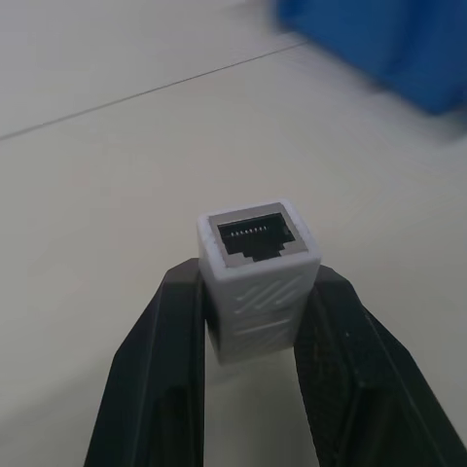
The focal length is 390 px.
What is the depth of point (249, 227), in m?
0.078
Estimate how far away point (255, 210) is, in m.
0.080
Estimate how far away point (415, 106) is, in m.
0.208
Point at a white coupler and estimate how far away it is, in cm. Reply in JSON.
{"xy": [260, 271], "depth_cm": 7.0}
